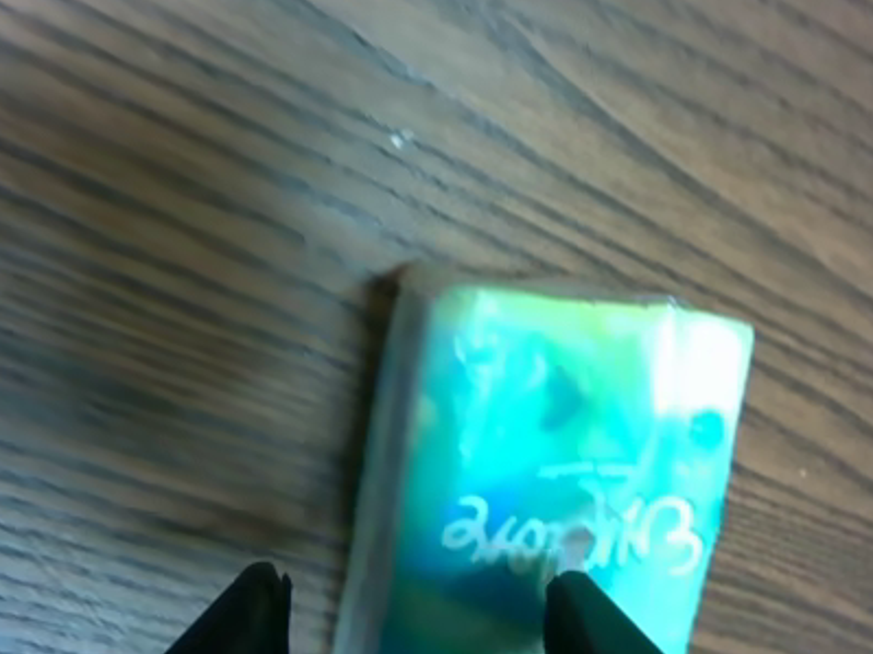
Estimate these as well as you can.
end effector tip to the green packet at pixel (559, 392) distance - 3.3 cm
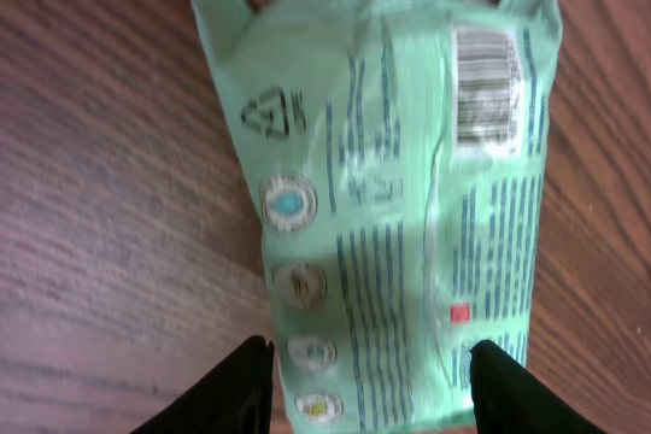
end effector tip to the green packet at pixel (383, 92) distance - 6.2 cm
